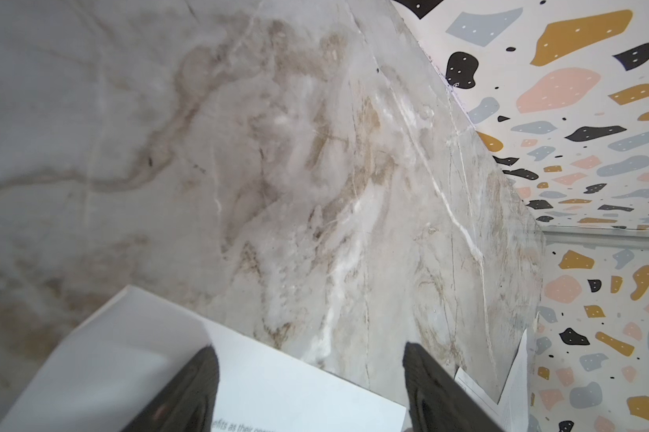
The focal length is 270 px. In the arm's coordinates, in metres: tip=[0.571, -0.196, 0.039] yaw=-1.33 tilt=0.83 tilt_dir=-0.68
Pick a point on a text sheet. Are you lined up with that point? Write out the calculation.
Text sheet: pixel (284, 384)
Going straight down, the gripper lands at: (267, 338)
Gap right in the picture ~ 0.010 m
Gap up in the picture ~ -0.023 m
Picture right, in the arm's axes = (cos(yaw), sin(yaw)) = (cos(-1.33), sin(-1.33)) = (0.238, -0.971)
Picture up, in the arm's axes = (-sin(yaw), cos(yaw)) = (0.971, 0.238)
Move = gap right * picture right + gap up * picture up = 0.010 * (0.238, -0.971) + (-0.023) * (0.971, 0.238) = (-0.020, -0.015) m
Target = tip + move = (0.571, -0.196) + (-0.020, -0.015) = (0.551, -0.211) m
Length of the move = sqrt((-0.020)**2 + (-0.015)**2) = 0.025 m
Lined up (within 0.02 m)? 0.025 >= 0.02, so no
